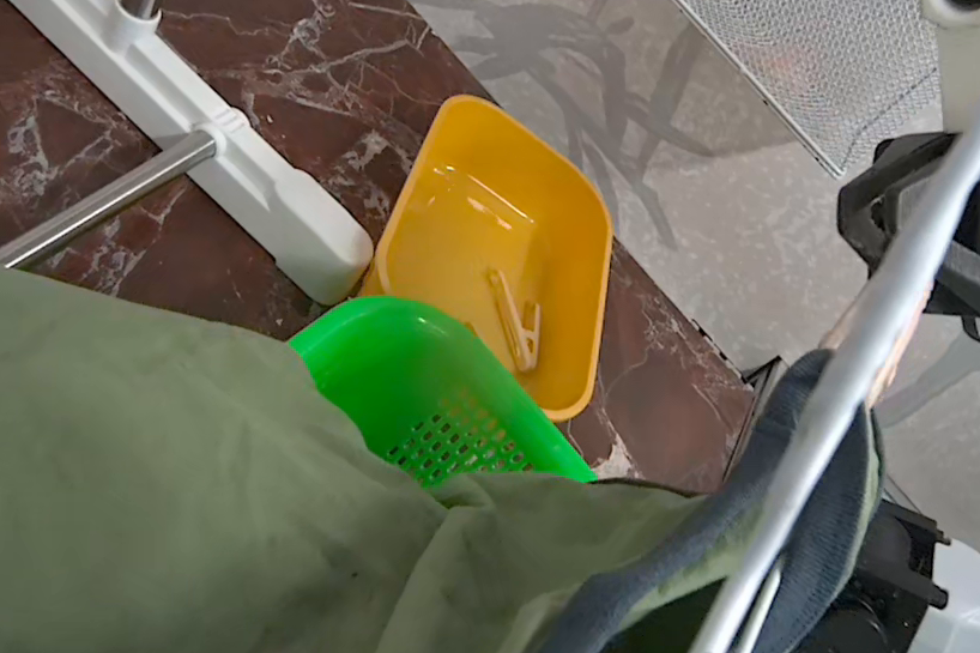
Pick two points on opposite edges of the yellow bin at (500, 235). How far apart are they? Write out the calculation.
Real size ~ 17.7 cm
Edges: (407, 184), (603, 315)
Size in the image = sqrt((603 - 407)**2 + (315 - 184)**2) = 236 px
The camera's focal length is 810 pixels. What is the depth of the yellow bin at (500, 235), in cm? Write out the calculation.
Depth = focal length * real size / size in the image = 810 * 17.7 / 236 = 60.8 cm
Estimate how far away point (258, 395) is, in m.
0.323
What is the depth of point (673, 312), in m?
0.748
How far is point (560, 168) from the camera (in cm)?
65.6
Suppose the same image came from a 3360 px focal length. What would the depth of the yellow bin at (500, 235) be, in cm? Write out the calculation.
Depth = focal length * real size / size in the image = 3360 * 17.7 / 236 = 252.0 cm
